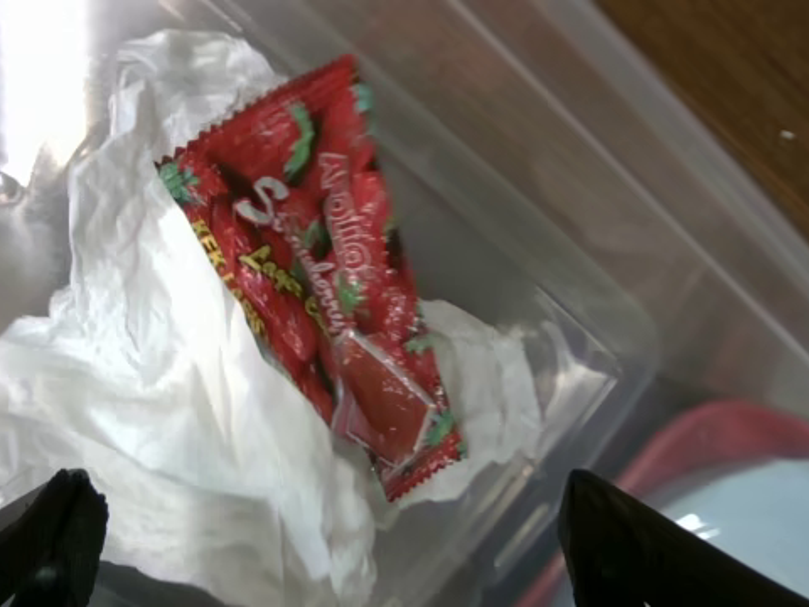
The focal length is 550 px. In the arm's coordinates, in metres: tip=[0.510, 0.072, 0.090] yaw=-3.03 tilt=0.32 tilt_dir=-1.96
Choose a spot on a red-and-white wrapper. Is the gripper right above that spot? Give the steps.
Red-and-white wrapper: at (332, 304)
Going straight down, the gripper lands at: (300, 402)
Offset right in the picture ≈ 0.009 m
Offset up in the picture ≈ 0.025 m
Picture right, in the arm's axes = (cos(yaw), sin(yaw)) = (cos(-3.03), sin(-3.03)) = (-0.994, -0.111)
Picture up, in the arm's axes = (-sin(yaw), cos(yaw)) = (0.111, -0.994)
Move = offset right * picture right + offset up * picture up = 0.009 * (-0.994, -0.111) + 0.025 * (0.111, -0.994) = (-0.006, -0.026) m
Target = tip + move = (0.510, 0.072) + (-0.006, -0.026) = (0.504, 0.046) m
Length of the move = sqrt((-0.006)^2 + (-0.026)^2) = 0.027 m
Lined up (within 0.02 m)? 0.027 >= 0.02, so no
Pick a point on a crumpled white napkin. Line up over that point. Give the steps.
Crumpled white napkin: at (166, 440)
Going straight down, the gripper lands at: (300, 402)
Offset right in the picture ≈ -0.036 m
Offset up in the picture ≈ -0.013 m
Picture right, in the arm's axes = (cos(yaw), sin(yaw)) = (cos(-3.03), sin(-3.03)) = (-0.994, -0.111)
Picture up, in the arm's axes = (-sin(yaw), cos(yaw)) = (0.111, -0.994)
Move = offset right * picture right + offset up * picture up = -0.036 * (-0.994, -0.111) + (-0.013) * (0.111, -0.994) = (0.034, 0.017) m
Target = tip + move = (0.510, 0.072) + (0.034, 0.017) = (0.544, 0.089) m
Length of the move = sqrt(0.034^2 + 0.017^2) = 0.038 m
Already lined up (within 0.02 m)? 0.038 >= 0.02, so no
